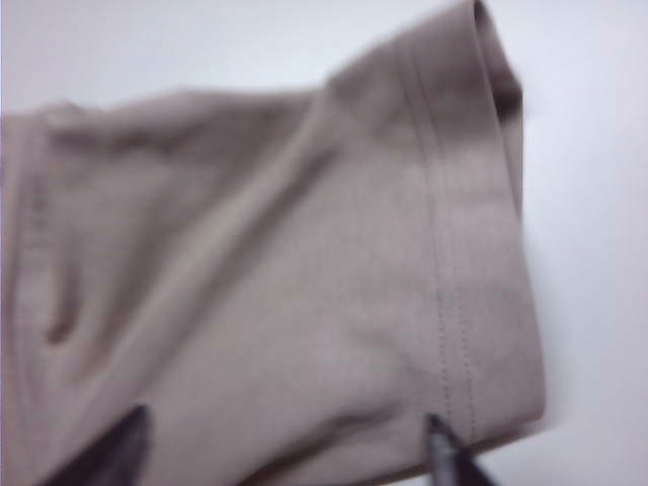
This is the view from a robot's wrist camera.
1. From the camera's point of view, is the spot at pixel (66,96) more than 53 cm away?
no
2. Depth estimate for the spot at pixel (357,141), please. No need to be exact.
17 cm
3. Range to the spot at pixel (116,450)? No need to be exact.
8 cm
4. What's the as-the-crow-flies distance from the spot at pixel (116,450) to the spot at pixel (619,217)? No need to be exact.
15 cm
